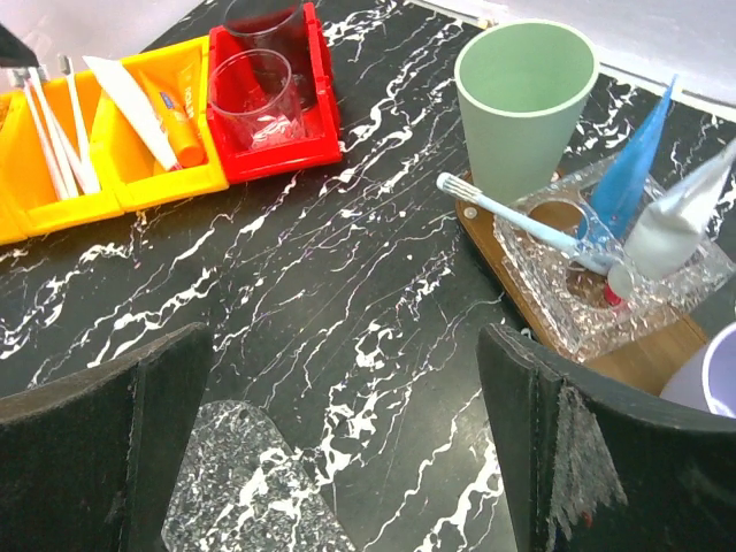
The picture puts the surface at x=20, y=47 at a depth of 37.0 centimeters.
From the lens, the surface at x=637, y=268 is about 26.4 centimeters away.
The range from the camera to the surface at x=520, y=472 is 11.1 centimeters.
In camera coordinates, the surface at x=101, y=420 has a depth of 8.4 centimeters.
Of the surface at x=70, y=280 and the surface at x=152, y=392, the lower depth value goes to the surface at x=152, y=392.
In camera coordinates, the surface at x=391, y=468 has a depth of 34.1 centimeters.
